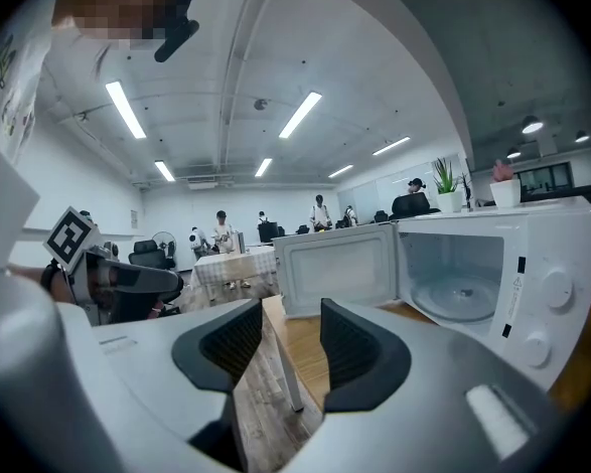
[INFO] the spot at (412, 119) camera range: 2.76 meters.
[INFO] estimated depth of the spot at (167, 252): 3.90 meters.
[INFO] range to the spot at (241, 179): 4.86 meters.
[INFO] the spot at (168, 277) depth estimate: 0.16 meters.
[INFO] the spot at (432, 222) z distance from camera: 0.26 meters.
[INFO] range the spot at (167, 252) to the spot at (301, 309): 5.28 meters.
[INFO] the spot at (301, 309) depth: 0.44 meters.
